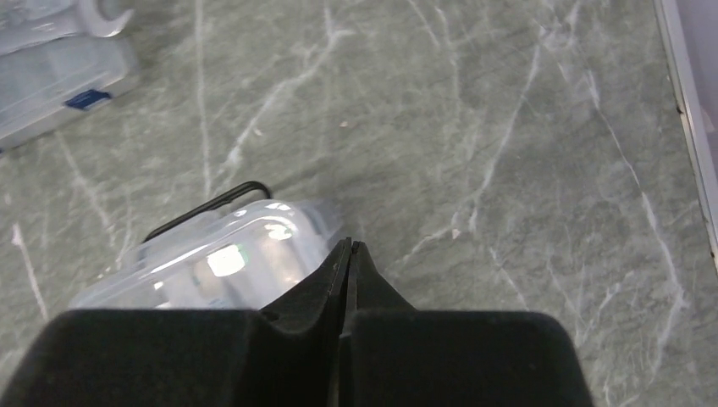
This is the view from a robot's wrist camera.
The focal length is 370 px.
Measure the spot at (339, 54) to the metal rail located at (686, 128), straight line.
Options: 76 mm | 119 mm | 291 mm | 186 mm
291 mm
Measure the spot at (22, 197) to the spot at (334, 25), straight line.
Options: 1073 mm | 604 mm | 191 mm | 340 mm
340 mm
Measure the spot at (86, 120) to the spot at (383, 260), straight line.
Options: 146 mm | 70 mm | 304 mm | 631 mm
304 mm
Measure the spot at (507, 121) to the spot at (117, 212), straight line.
Options: 747 mm | 176 mm | 363 mm
363 mm
Compute the depth of the metal rail located at (686, 128) in camera coordinates.
Options: 296 mm | 164 mm
296 mm
what depth is the spot at (334, 25) at
Options: 314 mm | 502 mm
314 mm
